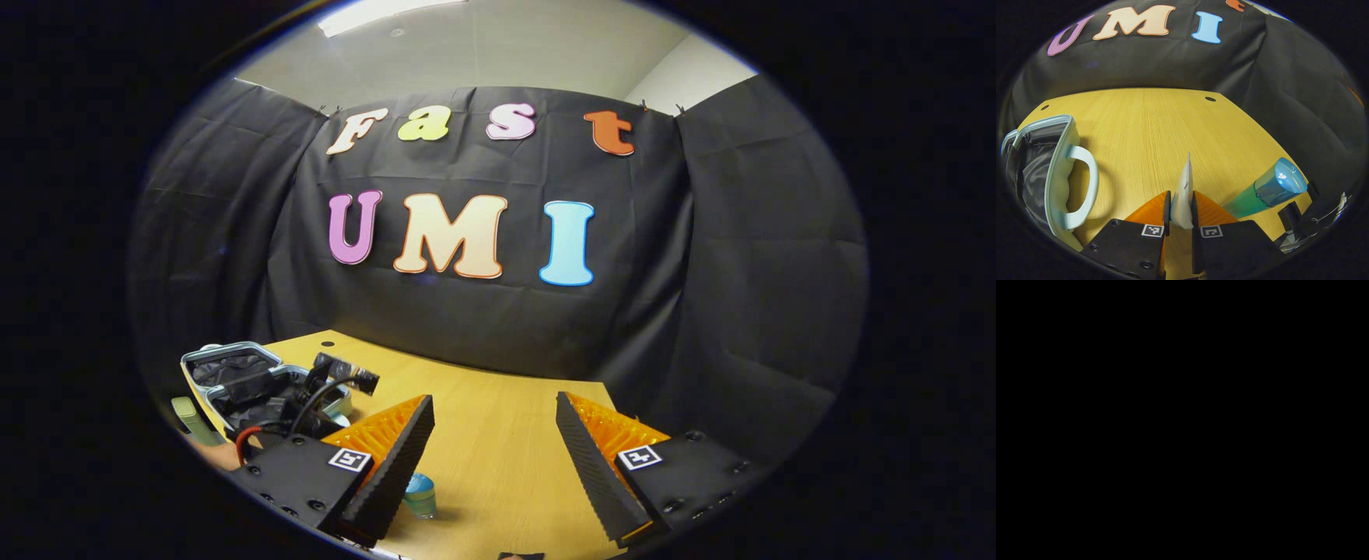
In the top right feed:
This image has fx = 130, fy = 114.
What's the distance to the translucent blue cap at [1269, 190] from the camera position? Roughly is fine. Spell it out.
Three inches

What is the distance between the camera and the spot at [1195, 150]? Roughly is fine. Spell it out.
Ten inches

Tell me the distance from the camera to the counter at [1152, 124]. Roughly is fine. Spell it out.
Twelve inches

the spot at [1207, 71] further than 40 inches from cam
No

What depth does the camera see the spot at [1076, 152] at? Roughly is fine. Spell it out.
Five inches

which of the spot at [1201, 222] and the spot at [1261, 154] does the camera see from farther away
The spot at [1261, 154]

Tell me if the spot at [1207, 56] is nearer to the camera than 10 inches.
No

